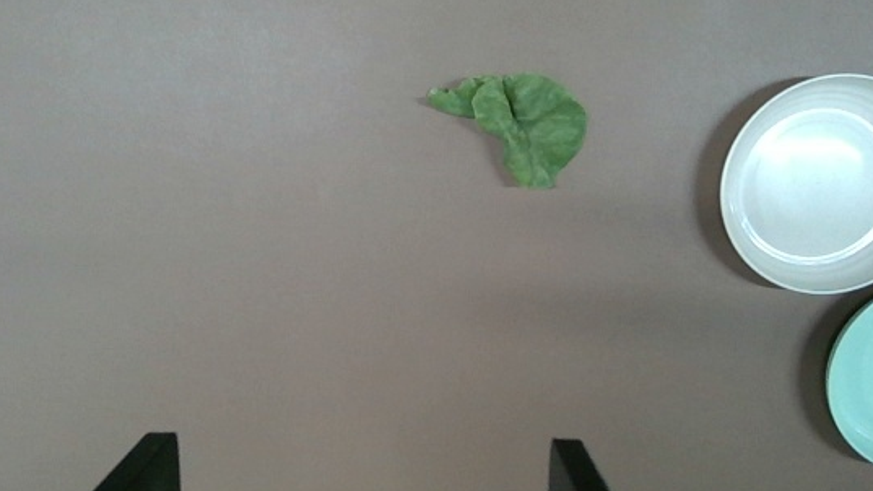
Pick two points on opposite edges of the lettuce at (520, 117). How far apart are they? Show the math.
Physical span ≈ 11.8 cm
Opposite edges: (474, 76), (570, 162)
Span in pixels = √((570 − 474)² + (162 − 76)²) = 129 px
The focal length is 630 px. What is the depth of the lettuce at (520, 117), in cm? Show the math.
Distance from the camera = focal length × physical span ÷ span in pixels = 630 × 11.8 ÷ 129 = 57.6 cm
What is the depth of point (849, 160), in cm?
57.1
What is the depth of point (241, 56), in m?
0.581
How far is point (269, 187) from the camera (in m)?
0.599
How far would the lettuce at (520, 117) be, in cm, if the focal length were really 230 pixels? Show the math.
Distance from the camera = focal length × physical span ÷ span in pixels = 230 × 11.8 ÷ 129 = 21.0 cm
